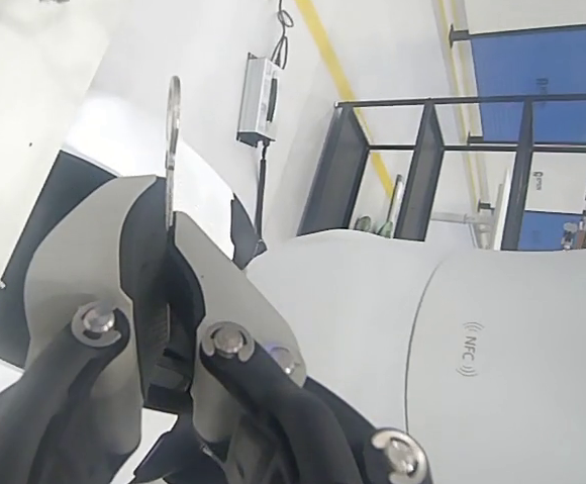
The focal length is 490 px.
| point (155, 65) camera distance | 121.2 cm. |
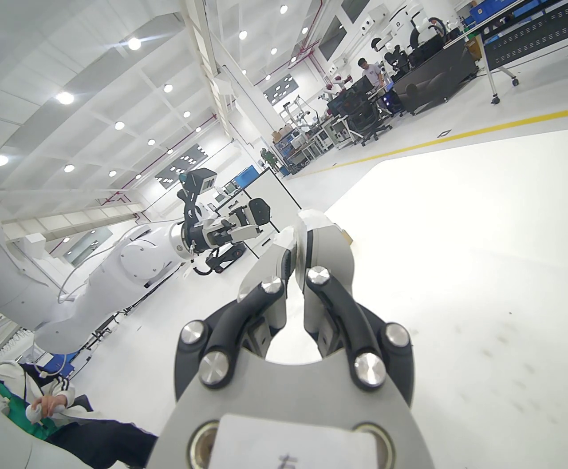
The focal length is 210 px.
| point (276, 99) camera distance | 631.7 cm. |
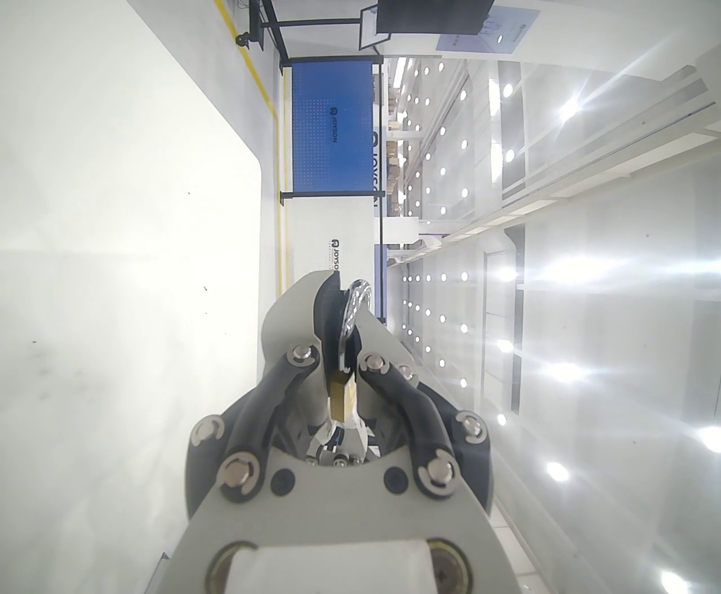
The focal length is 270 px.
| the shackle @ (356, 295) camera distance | 12.4 cm. |
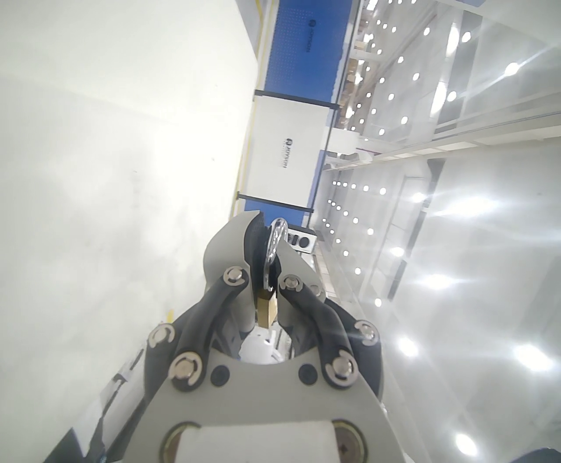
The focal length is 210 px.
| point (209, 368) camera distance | 6.1 cm. |
